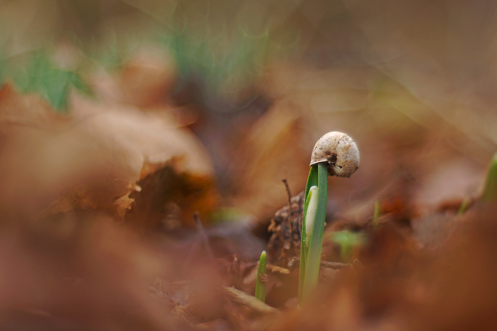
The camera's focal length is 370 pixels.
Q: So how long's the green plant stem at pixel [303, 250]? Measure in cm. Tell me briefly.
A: My estimate is 4.7 centimetres.
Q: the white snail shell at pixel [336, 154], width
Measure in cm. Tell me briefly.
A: Best guess: 1.6 centimetres.
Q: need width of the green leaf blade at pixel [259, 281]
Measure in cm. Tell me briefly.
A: Roughly 0.3 centimetres.
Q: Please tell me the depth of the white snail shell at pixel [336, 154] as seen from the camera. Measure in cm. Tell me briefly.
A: 12.2 centimetres, roughly.
